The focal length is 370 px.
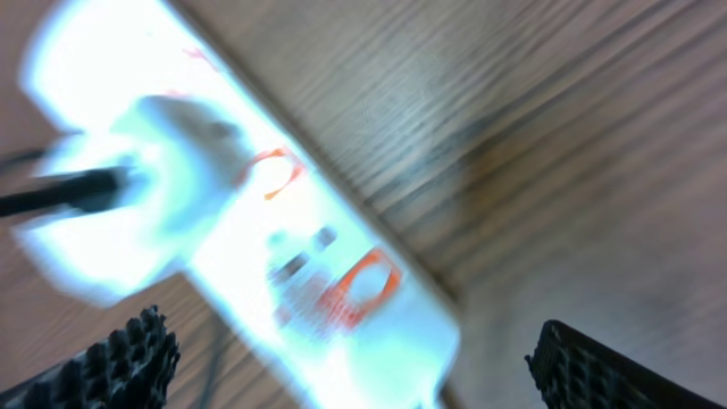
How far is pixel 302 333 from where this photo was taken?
0.495 feet

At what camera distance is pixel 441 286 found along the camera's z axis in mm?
160

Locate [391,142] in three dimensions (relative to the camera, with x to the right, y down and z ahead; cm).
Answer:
(1.3, -2.5, 15.7)

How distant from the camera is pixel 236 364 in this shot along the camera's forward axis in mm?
192

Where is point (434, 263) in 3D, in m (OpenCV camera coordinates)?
(0.032, 0.026, 0.160)

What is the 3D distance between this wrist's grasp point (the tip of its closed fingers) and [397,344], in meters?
0.053

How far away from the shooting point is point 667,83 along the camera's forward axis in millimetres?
131

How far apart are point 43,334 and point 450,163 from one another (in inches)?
10.24

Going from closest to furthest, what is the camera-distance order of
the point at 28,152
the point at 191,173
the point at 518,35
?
the point at 191,173 → the point at 518,35 → the point at 28,152

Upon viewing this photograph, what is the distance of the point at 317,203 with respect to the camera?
143mm

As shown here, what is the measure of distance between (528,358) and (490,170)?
8.1 cm

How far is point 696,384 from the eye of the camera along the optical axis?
0.143 m

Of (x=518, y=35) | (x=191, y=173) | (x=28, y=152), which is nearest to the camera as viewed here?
(x=191, y=173)

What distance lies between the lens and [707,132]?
13.0 centimetres

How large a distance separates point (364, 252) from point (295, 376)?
63 mm

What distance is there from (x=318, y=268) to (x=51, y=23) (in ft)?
0.625

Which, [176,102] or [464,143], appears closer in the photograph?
[176,102]

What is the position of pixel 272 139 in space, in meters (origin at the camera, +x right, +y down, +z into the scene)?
(-0.035, -0.025, 0.146)

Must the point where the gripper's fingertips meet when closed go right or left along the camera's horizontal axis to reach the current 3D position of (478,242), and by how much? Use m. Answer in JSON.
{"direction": "right", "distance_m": 0.050}

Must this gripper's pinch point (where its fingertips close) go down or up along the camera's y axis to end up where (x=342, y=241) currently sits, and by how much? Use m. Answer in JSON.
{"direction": "up", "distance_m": 0.020}

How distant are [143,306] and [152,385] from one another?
0.456 feet

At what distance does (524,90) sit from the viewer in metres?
0.142

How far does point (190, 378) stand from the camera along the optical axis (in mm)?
201

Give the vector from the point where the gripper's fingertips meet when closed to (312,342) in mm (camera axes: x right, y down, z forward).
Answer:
(-19, 22, 56)

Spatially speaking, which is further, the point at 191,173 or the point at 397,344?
the point at 397,344

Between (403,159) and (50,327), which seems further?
(50,327)

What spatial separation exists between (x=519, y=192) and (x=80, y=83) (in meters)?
0.189
